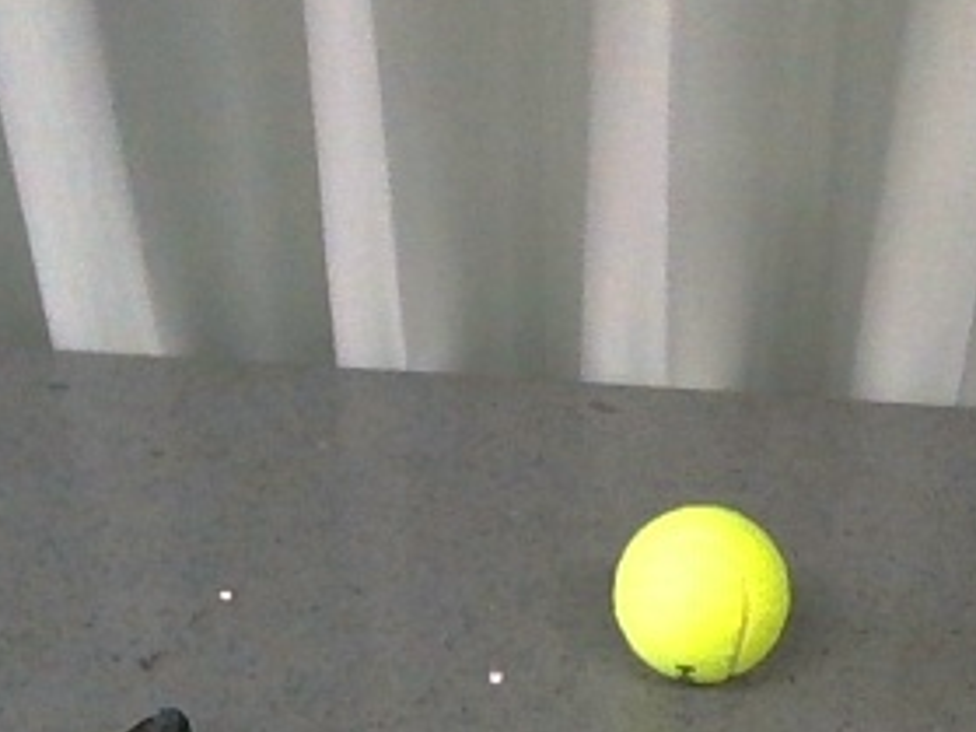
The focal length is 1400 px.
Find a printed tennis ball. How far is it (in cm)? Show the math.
Pixel: (704, 590)
Edge pixels: (613, 593), (788, 593)
Size in the image = 788 − 613 = 175 px
True size ≈ 6.6 cm
Depth = focal length × true size / size in the image = 1400 × 6.6 / 175 = 52.8 cm
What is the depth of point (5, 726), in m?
0.504
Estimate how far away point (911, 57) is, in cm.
66.4
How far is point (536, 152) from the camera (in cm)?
71.1
